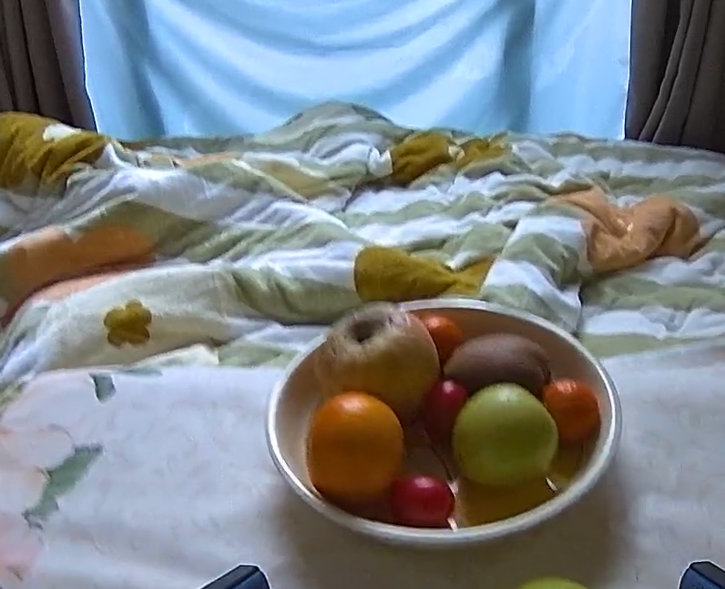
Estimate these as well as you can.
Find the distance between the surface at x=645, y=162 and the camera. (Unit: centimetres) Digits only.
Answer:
120.0
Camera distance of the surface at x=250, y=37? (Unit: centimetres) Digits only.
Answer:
153.0
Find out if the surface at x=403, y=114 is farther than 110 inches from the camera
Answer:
No.
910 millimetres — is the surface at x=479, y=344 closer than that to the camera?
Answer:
Yes.
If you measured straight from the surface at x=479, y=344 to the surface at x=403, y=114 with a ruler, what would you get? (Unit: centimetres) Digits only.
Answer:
127.1
